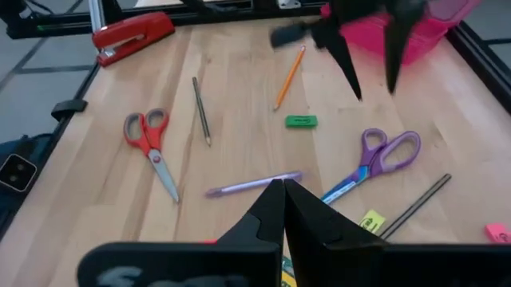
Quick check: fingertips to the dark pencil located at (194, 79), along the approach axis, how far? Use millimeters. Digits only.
408
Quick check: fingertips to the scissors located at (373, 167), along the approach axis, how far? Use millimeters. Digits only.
216
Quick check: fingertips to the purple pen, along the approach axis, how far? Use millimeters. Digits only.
204
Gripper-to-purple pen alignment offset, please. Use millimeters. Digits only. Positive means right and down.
-65, 125
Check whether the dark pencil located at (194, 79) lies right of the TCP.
nope
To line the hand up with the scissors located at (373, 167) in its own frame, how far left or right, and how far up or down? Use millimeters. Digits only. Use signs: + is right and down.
145, 93
